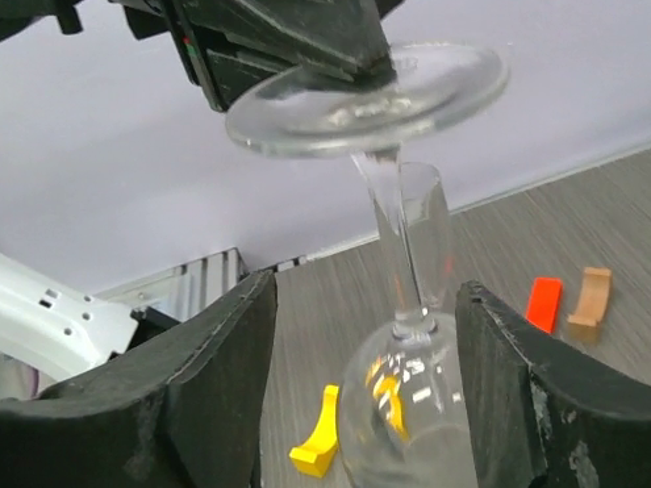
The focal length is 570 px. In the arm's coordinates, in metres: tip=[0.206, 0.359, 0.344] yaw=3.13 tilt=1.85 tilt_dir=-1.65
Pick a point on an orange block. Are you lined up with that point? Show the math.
Orange block: at (543, 307)
Spot straight below the gripper: (362, 291)
Gap right in the image ≈ 0.099 m
Gap up in the image ≈ 0.299 m (measured parallel to the ground, though from here the point appears below the landing spot)
Image right, in the arm's axes = (cos(yaw), sin(yaw)) = (cos(3.13), sin(3.13)) = (-1.000, 0.012)
Image up, in the arm's axes = (-sin(yaw), cos(yaw)) = (-0.012, -1.000)
Move = gap right × image right + gap up × image up = 0.099 × (-1.000, 0.012) + 0.299 × (-0.012, -1.000) = (-0.103, -0.298) m
Goal = tip + move = (0.206, 0.359) + (-0.103, -0.298) = (0.103, 0.061) m
Distance to move = √((-0.103)² + (-0.298)²) = 0.315 m
Lined up (within 0.02 m)? 0.315 ≥ 0.02, so no
